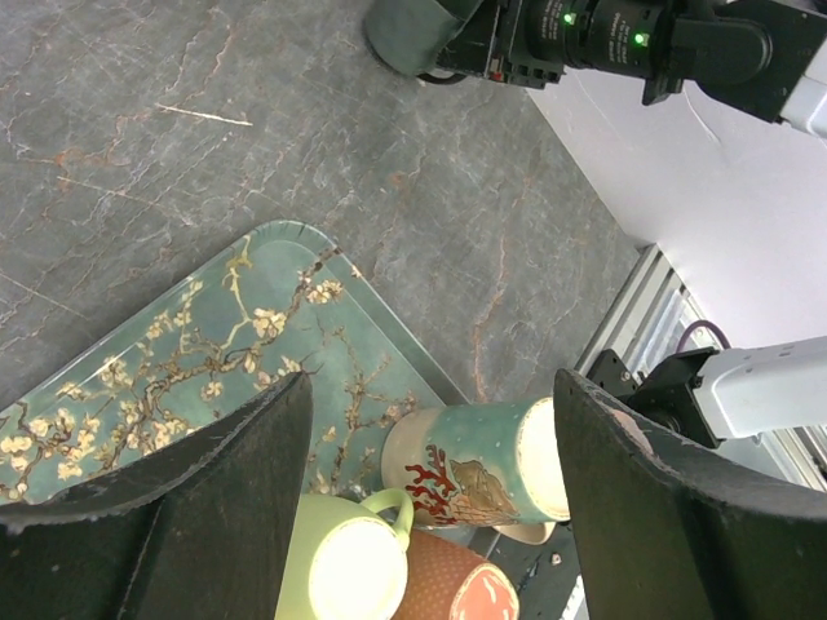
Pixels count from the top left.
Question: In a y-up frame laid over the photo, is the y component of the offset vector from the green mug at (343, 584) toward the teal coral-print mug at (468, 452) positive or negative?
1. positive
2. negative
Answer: 1

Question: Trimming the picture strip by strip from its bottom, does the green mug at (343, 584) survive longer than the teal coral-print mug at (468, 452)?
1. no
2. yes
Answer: 1

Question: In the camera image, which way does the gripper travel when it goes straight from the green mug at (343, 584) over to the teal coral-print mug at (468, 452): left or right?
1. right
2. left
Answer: 1

